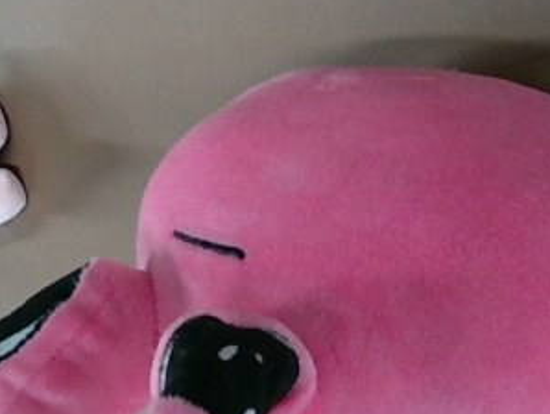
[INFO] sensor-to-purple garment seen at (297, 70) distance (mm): no purple garment visible
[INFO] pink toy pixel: (429, 291)
